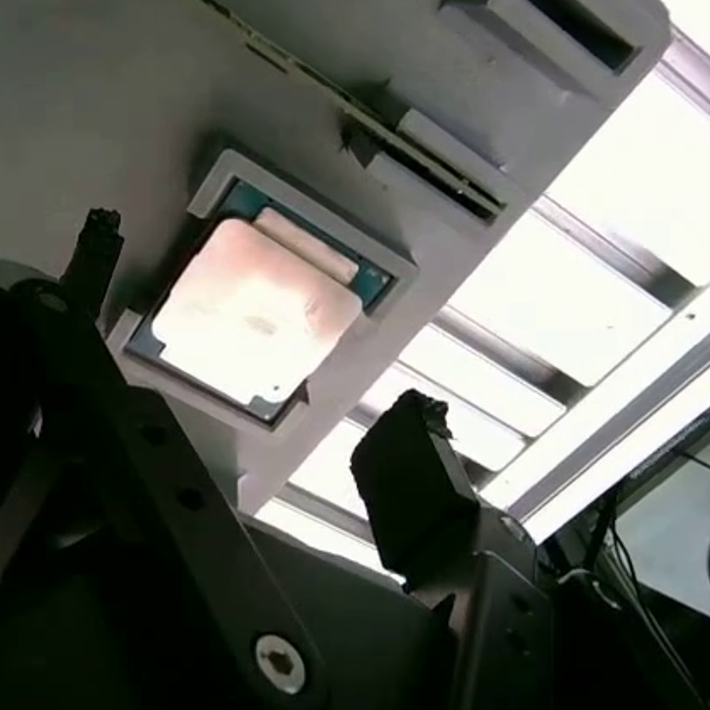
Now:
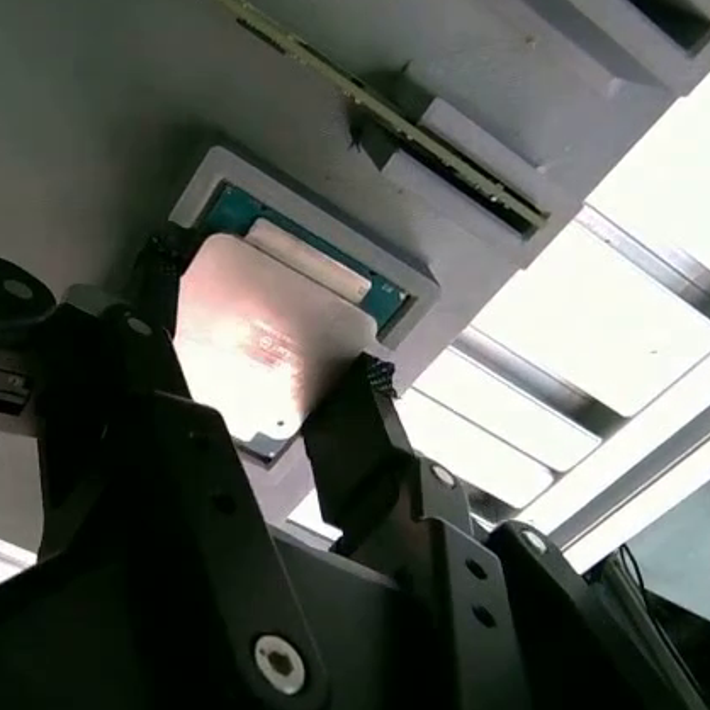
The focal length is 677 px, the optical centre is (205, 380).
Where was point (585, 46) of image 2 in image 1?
[535, 65]
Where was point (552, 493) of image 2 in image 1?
[524, 457]
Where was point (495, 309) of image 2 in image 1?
[468, 290]
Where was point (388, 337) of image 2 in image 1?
[374, 313]
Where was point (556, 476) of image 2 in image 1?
[527, 442]
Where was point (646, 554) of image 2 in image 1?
[638, 545]
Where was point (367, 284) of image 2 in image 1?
[355, 267]
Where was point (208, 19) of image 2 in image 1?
[221, 43]
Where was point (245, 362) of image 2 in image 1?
[249, 333]
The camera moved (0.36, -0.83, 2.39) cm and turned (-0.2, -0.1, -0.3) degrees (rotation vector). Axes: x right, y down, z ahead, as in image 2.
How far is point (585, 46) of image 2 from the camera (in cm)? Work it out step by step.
Match in image 1: (535, 65)
Lens distortion: small
Corrected for the turn = (535, 65) rotated by (0.2, 0.1, 0.3) degrees = (539, 64)
Parallax in x = 539 − 585 = -46 px
Pixels from centre = 539 − 205 = 334 px
Depth = (focal length × move right − pixels from centre × move ahead) / parallax = (677 × 0.36 − 334 × 2.39) / (-46) = (243.72 − 798.26) / (-46) = -554.54 / (-46) = 12.1 cm
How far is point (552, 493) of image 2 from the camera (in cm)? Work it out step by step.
Match in image 1: (524, 457)
Lens distortion: small
Corrected for the turn = (524, 457) rotated by (0.2, 0.1, 0.3) degrees = (525, 456)
Parallax in y = 456 − 493 = -37 px
Pixels from centre = 456 − 380 = 76 px
Depth = (focal length × move down − pixels from centre × move ahead) / parallax = (677 × (-0.83) − 76 × 2.39) / (-37) = (-561.91 − 181.64) / (-37) = -743.55 / (-37) = 20.1 cm
